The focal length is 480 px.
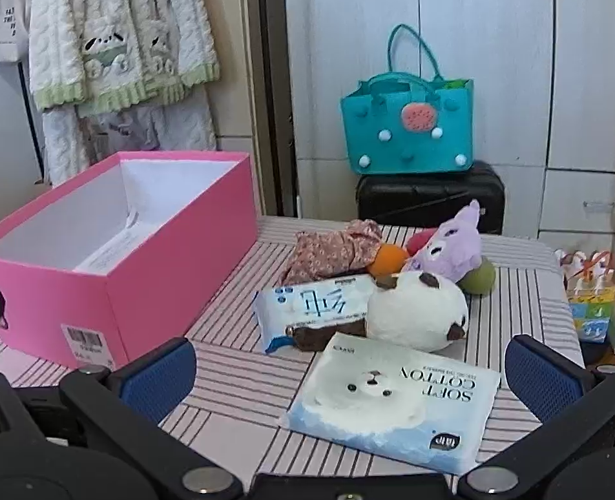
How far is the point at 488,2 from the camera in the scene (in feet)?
3.405

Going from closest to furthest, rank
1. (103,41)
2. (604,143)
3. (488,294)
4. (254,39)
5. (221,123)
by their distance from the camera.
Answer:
(488,294) → (103,41) → (604,143) → (254,39) → (221,123)

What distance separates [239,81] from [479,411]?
133.0 cm

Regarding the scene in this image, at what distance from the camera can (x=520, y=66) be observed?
1.091 m

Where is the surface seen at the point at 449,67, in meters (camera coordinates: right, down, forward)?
(0.362, -0.473, 1.148)

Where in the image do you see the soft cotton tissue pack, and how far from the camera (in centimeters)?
(394, 399), 32.9 centimeters

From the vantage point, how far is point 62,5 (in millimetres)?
908

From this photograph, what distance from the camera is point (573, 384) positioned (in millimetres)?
91

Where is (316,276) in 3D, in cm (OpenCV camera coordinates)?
(0.9, 2.7, 49.3)

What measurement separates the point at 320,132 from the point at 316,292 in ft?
3.048

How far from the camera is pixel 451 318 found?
363mm

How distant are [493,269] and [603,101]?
93.9cm

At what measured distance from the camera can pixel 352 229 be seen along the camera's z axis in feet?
1.650

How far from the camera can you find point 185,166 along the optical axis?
1.951 feet

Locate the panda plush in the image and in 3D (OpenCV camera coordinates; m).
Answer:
(416, 309), at (0.085, 0.046, 0.368)

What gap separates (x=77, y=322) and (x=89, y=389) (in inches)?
12.40

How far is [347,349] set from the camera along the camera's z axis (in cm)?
37.6

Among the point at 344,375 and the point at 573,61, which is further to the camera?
the point at 573,61

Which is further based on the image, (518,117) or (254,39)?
(254,39)
